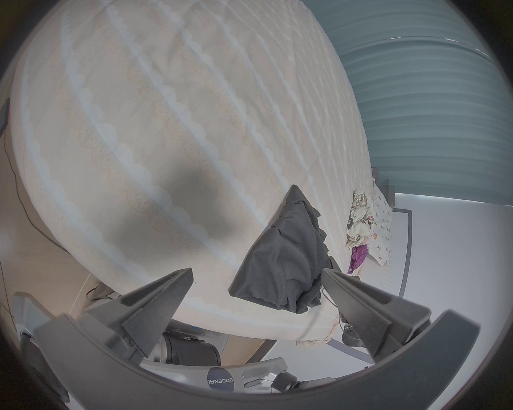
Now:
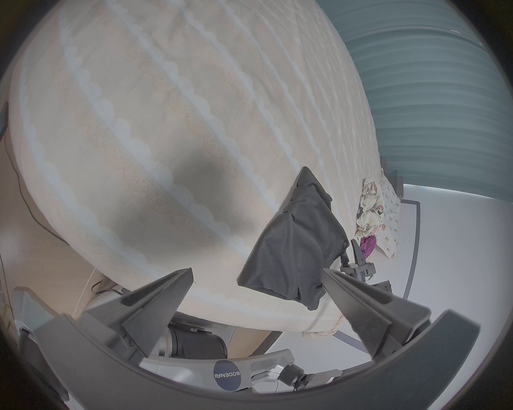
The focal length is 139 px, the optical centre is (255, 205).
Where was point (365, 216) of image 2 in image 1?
[356, 227]
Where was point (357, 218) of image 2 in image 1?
[348, 229]
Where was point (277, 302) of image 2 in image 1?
[268, 311]
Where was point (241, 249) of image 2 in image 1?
[233, 263]
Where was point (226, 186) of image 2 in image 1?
[219, 207]
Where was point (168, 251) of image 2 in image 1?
[167, 265]
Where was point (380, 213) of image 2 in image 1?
[370, 223]
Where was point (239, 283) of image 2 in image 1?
[230, 294]
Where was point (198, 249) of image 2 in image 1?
[193, 263]
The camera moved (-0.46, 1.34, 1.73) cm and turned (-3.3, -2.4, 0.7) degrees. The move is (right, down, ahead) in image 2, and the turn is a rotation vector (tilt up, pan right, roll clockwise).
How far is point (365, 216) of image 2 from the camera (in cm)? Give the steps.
Same point in image 1: (356, 227)
Lens distortion: too large to triangulate
Estimated depth: about 50.0 cm
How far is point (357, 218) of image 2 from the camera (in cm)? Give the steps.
Same point in image 1: (348, 229)
Lens distortion: too large to triangulate
Estimated depth: about 51.2 cm
